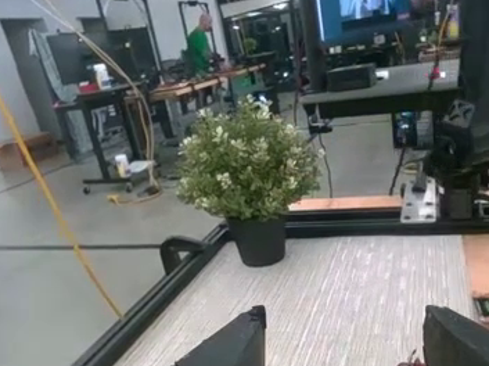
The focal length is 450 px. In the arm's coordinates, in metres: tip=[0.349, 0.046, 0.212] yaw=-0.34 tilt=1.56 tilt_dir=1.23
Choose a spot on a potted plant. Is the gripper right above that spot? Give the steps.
Potted plant: at (247, 167)
Where the gripper would land: below the image
Error right in the image ≈ -0.077 m
Error up in the image ≈ 0.432 m
Image right, in the arm's axes = (cos(yaw), sin(yaw)) = (cos(-0.34), sin(-0.34)) = (0.943, -0.333)
Image up, in the arm's axes = (-sin(yaw), cos(yaw)) = (0.333, 0.943)
Move = error right × image right + error up × image up = -0.077 × (0.943, -0.333) + 0.432 × (0.333, 0.943) = (0.071, 0.433) m
Target = tip + move = (0.349, 0.046) + (0.071, 0.433) = (0.420, 0.479) m
Length of the move = √(0.071² + 0.433²) = 0.439 m
Lined up (within 0.02 m)? 0.439 ≥ 0.02, so no
